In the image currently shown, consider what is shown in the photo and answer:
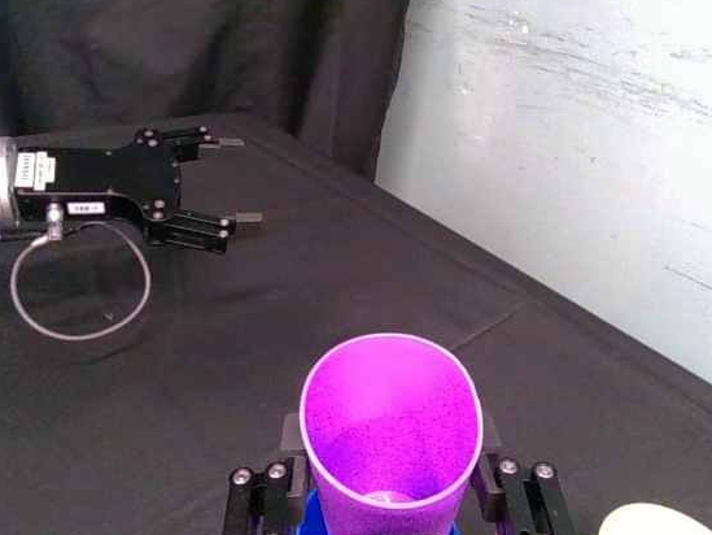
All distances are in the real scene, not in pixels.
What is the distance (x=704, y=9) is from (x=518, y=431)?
519mm

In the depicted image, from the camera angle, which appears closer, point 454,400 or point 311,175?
point 454,400

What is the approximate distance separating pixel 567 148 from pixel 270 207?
430 millimetres

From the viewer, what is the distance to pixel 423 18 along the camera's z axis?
2.794ft

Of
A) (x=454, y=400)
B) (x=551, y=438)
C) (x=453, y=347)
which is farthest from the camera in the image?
(x=453, y=347)

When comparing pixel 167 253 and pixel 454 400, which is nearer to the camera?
pixel 454 400

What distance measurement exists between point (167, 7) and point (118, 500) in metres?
0.639

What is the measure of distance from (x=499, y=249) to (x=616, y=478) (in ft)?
1.844

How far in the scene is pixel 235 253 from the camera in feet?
1.611

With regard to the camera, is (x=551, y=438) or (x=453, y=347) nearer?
(x=551, y=438)

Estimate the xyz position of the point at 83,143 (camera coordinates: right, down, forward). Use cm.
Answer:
(-35.8, -16.3, 66.7)

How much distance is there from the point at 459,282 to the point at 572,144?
0.350m

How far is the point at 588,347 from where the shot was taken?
0.431 metres

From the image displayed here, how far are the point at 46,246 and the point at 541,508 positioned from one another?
47.5cm

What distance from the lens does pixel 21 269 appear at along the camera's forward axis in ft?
1.425

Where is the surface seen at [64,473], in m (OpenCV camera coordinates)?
(-0.166, 0.117, 0.288)

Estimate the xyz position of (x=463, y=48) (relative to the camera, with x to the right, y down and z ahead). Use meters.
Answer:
(0.170, -0.346, 0.806)

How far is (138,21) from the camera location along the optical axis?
682 millimetres

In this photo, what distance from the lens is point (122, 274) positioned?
1.457ft

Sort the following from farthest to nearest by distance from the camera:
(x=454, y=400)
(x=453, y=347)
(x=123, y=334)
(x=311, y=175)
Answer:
(x=311, y=175)
(x=453, y=347)
(x=123, y=334)
(x=454, y=400)

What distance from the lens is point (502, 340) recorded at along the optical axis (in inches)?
16.77

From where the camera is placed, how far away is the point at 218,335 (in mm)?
396

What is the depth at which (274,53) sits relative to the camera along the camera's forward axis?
76.6 centimetres
